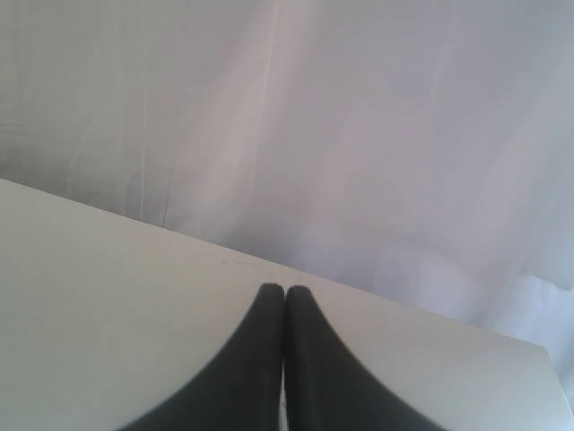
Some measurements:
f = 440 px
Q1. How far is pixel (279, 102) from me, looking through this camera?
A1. 0.706 m from the camera.

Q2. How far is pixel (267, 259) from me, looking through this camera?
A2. 0.865 m from the camera.

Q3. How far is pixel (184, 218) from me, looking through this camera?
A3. 0.892 m from the camera.

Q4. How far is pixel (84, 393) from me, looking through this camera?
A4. 0.497 m from the camera.

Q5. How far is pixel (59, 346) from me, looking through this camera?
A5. 0.553 m from the camera.

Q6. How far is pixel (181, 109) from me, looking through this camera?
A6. 0.775 m from the camera.

